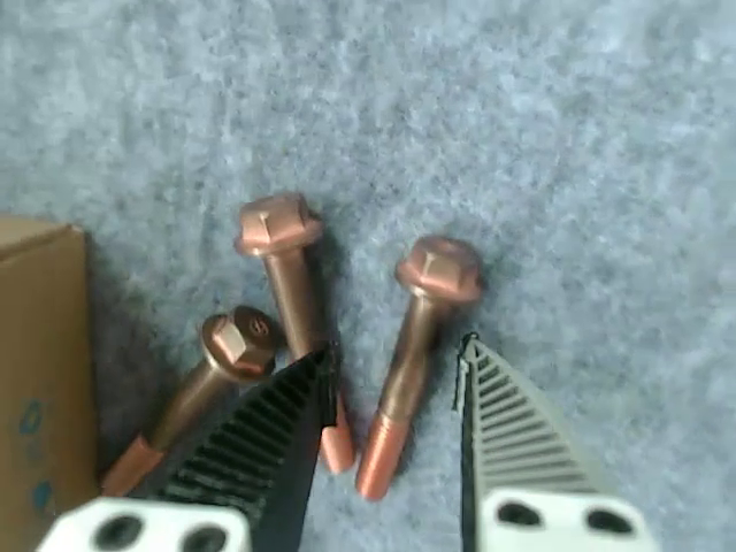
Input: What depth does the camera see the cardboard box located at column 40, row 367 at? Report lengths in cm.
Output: Approximately 12.0 cm
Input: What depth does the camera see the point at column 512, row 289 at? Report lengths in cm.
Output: Approximately 12.4 cm
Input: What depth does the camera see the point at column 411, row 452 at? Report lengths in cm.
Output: Approximately 14.2 cm
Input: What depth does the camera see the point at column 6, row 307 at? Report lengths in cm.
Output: Approximately 10.7 cm
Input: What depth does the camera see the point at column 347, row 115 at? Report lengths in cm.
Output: Approximately 11.6 cm
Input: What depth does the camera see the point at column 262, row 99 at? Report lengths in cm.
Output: Approximately 11.6 cm
